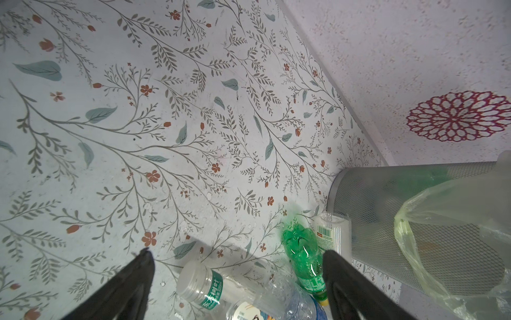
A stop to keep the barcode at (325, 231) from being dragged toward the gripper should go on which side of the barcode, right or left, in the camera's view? Left.
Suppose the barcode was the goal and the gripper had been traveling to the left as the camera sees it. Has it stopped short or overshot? Overshot.
